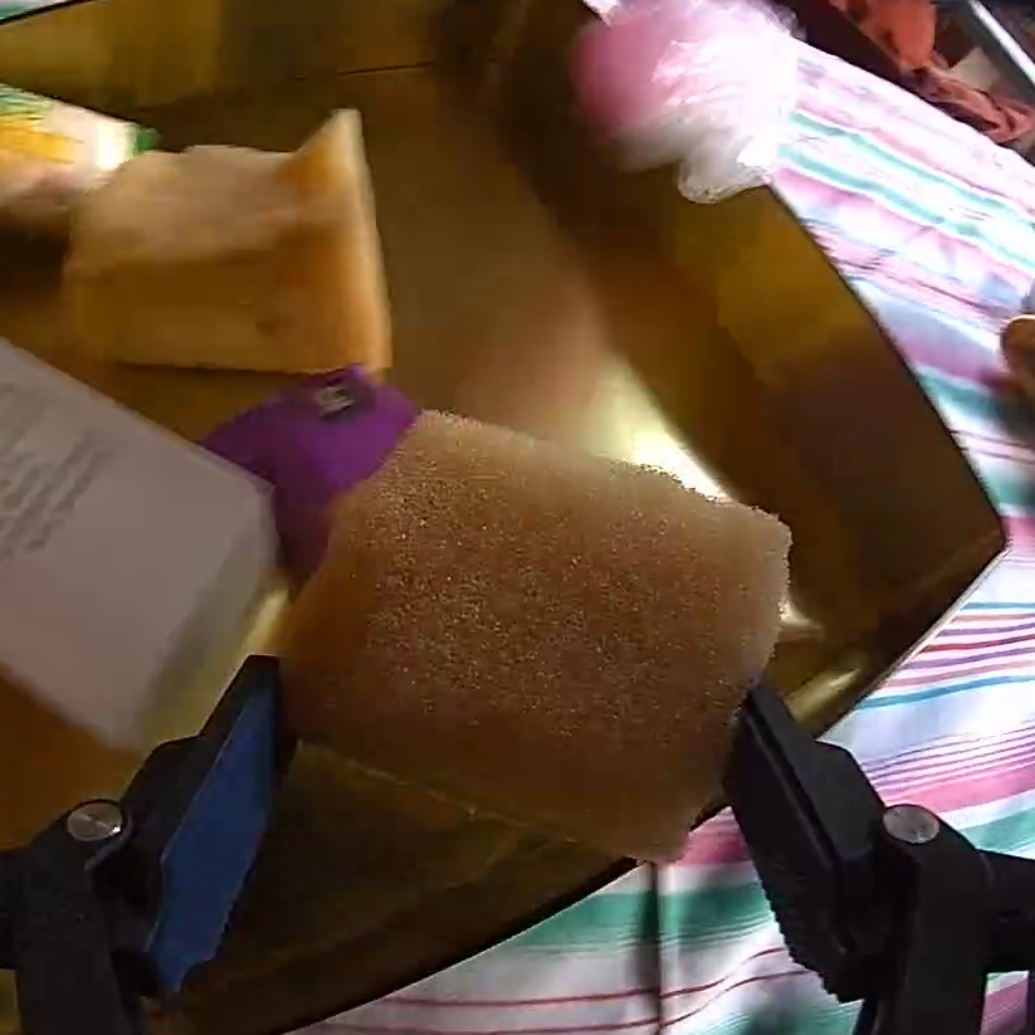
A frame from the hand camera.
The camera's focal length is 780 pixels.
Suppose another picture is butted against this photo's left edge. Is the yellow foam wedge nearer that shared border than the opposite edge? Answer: yes
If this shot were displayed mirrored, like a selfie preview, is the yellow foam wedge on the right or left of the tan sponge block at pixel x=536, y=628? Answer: right
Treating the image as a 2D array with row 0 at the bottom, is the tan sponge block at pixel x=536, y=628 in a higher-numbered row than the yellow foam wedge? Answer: no
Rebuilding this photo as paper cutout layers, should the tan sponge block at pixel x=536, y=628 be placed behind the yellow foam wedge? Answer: no
